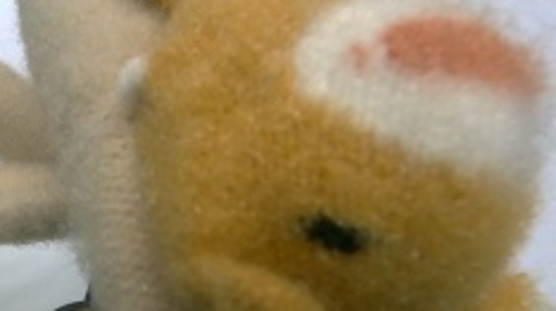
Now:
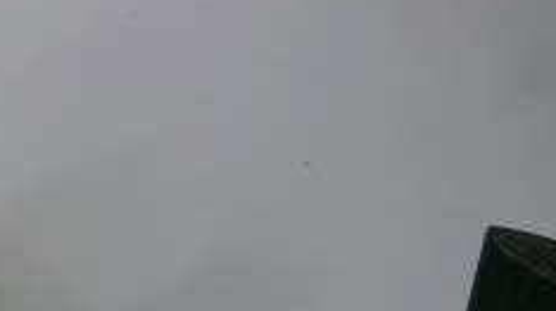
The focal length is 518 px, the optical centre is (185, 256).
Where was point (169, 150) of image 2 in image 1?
hidden
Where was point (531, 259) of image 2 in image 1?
on the gripper
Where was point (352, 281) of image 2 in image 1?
out of view
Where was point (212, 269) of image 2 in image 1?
out of view
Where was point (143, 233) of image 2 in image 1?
out of view
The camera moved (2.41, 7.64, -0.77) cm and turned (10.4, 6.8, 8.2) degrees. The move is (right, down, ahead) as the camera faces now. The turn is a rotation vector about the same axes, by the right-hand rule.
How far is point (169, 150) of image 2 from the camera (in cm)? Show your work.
Match in image 1: hidden, so can't triangulate
Estimated depth ≈ 25.6 cm
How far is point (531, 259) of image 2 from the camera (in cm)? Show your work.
Match in image 1: it moves with the camera, so can't triangulate
Estimated depth ≈ 7.7 cm
